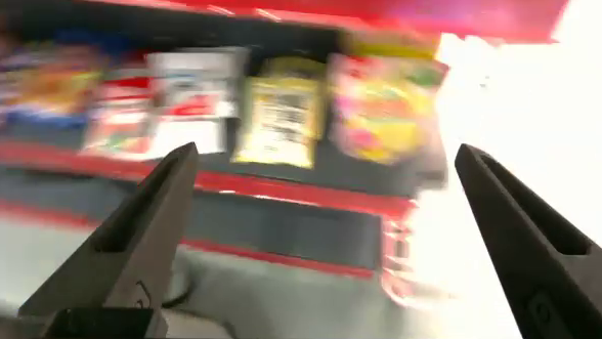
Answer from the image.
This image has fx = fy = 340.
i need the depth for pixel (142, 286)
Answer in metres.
approximately 0.079 m
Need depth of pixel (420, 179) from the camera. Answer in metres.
approximately 0.616 m
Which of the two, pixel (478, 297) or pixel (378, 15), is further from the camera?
pixel (478, 297)
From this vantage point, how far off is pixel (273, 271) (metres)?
approximately 1.018 m
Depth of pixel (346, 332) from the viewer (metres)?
approximately 0.956 m
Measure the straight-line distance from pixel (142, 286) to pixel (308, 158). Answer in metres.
approximately 0.557 m
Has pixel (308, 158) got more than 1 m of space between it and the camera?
no
